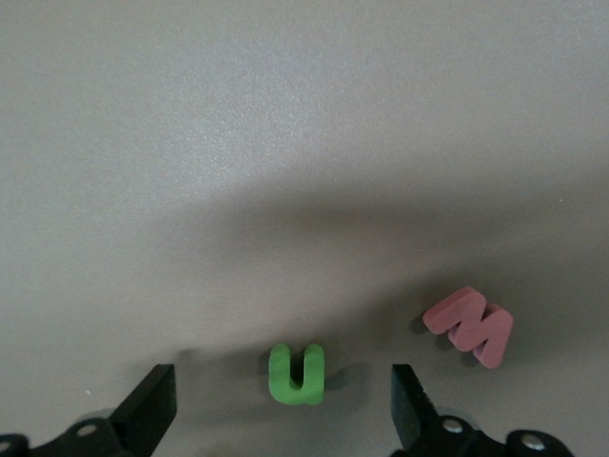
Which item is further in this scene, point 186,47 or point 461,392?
point 461,392

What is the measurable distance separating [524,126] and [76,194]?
18.5 cm

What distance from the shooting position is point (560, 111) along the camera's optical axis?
0.479 ft

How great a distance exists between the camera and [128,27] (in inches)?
5.59

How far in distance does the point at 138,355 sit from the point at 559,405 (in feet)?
0.622

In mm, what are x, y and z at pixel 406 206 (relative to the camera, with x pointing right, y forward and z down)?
(41, 152, -11)

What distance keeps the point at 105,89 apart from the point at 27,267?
8.3cm

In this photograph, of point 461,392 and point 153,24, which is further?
point 461,392

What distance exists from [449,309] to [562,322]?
5.3 centimetres

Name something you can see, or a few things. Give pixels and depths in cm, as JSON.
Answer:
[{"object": "small green foam letter", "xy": [314, 379], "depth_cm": 15.6}]

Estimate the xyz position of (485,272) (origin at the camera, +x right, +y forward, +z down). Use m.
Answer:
(0.076, 0.156, 0.017)

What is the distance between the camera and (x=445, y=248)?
0.155 m

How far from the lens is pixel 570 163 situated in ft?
0.489

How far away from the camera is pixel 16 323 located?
0.160 m

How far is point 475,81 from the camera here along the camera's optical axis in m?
0.144

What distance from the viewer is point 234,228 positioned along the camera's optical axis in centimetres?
15.4

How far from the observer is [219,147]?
0.149m
